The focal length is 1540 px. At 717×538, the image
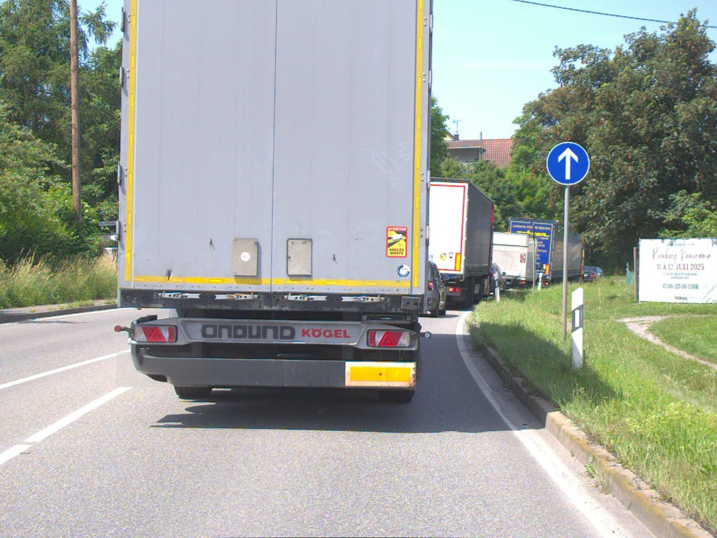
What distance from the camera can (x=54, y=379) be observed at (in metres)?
17.3

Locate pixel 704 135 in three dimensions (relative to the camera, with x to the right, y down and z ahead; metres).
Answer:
(10.21, -3.91, 45.51)

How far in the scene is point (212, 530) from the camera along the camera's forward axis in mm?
8228

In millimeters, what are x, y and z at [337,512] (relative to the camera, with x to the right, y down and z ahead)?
(-124, 1402, 8911)

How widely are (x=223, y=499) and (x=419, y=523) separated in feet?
4.52

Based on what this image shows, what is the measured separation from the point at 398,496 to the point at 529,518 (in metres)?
1.09

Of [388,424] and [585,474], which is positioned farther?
[388,424]

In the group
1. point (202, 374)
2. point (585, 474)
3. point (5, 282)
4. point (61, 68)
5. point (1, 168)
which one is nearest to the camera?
point (585, 474)

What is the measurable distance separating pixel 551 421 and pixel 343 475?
141 inches

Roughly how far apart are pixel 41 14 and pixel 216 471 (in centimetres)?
4268

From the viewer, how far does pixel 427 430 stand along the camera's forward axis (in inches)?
509

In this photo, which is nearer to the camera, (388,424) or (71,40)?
(388,424)

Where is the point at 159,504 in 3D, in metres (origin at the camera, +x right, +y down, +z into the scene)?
(-1.19, 1.40, 9.16)

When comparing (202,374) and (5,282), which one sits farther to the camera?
(5,282)

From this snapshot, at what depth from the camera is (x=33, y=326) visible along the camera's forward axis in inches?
1087

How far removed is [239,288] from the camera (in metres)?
12.4

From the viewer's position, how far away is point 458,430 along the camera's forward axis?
512 inches

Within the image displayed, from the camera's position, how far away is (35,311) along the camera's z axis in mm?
31479

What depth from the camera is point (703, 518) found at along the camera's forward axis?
25.8 ft

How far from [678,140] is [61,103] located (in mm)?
19877

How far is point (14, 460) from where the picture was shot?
10.8m

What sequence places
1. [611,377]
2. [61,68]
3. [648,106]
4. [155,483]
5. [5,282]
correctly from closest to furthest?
[155,483] < [611,377] < [5,282] < [648,106] < [61,68]

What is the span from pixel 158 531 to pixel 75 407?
6.55 m
